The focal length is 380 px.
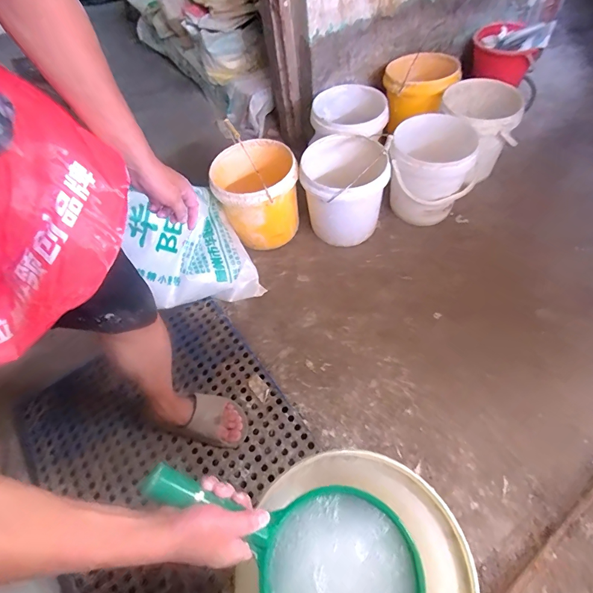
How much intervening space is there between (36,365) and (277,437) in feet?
2.53

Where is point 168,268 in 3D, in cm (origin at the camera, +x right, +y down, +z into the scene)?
(-35.1, -7.6, 105.0)

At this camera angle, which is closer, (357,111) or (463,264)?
(463,264)

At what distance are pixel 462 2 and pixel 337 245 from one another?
1.28m

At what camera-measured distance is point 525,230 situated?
1.30 meters

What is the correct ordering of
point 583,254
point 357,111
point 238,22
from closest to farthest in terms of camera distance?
point 583,254, point 357,111, point 238,22

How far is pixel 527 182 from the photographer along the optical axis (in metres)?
1.37

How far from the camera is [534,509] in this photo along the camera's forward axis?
2.736 feet

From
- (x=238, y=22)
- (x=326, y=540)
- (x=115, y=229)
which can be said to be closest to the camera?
(x=326, y=540)

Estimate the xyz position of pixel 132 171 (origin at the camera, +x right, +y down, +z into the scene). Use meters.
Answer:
(-0.243, -0.186, 0.566)

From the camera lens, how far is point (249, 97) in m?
1.59

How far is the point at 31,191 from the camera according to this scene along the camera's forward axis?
478 millimetres

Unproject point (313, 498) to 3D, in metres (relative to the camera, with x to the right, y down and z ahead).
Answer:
(0.022, 0.257, 0.488)

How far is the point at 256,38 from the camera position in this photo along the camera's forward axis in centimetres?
169.3

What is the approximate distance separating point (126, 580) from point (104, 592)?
4.5 centimetres

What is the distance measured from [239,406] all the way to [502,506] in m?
0.64

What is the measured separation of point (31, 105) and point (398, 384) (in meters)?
0.94

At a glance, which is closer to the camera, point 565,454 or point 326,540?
point 326,540

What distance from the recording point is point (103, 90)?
477 millimetres

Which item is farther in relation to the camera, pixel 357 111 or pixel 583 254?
pixel 357 111

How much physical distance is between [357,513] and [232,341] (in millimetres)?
704

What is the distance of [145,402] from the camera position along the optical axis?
3.372 feet

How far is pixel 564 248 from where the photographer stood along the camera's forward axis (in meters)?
1.25
